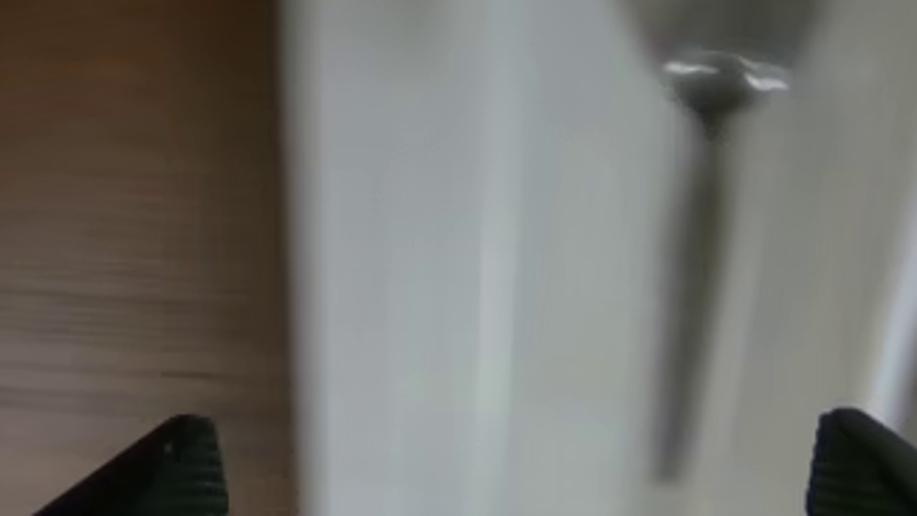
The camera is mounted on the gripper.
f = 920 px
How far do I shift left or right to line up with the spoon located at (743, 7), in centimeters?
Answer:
right 4.2
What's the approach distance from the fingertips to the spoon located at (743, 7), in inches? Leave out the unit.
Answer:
3.8
